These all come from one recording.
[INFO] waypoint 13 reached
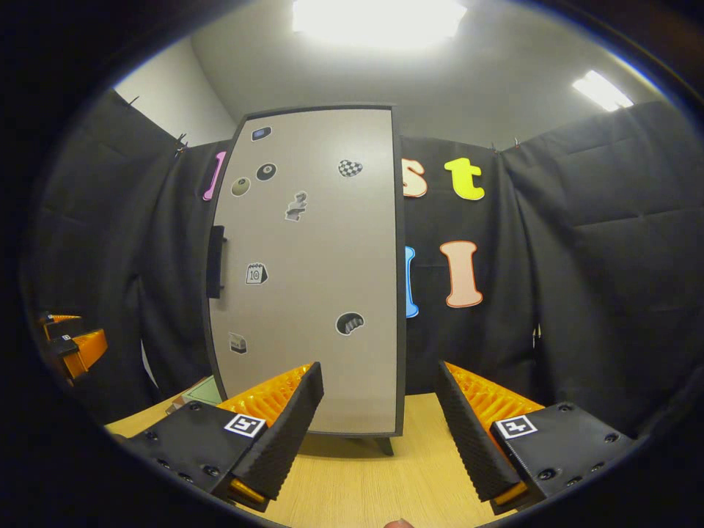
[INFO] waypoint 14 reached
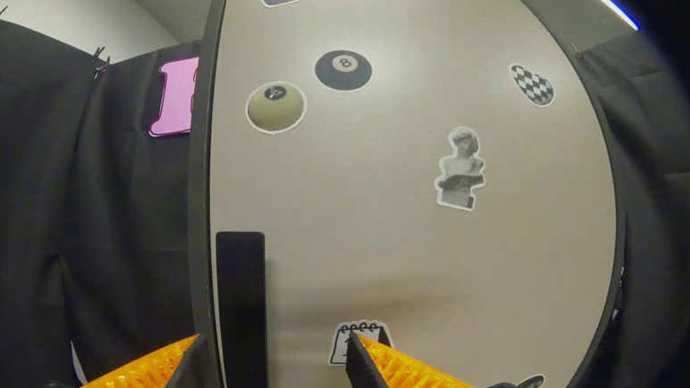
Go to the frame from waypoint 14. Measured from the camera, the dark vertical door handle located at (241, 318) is 0.142 m away.
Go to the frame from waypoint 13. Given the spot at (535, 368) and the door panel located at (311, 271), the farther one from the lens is the spot at (535, 368).
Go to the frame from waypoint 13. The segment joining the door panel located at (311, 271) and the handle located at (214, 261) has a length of 0.180 m.
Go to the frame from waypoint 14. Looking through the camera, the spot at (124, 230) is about 0.588 m away.
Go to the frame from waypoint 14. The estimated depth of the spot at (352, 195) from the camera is 0.182 m.
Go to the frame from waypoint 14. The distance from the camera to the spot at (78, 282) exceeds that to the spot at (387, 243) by 0.332 m.
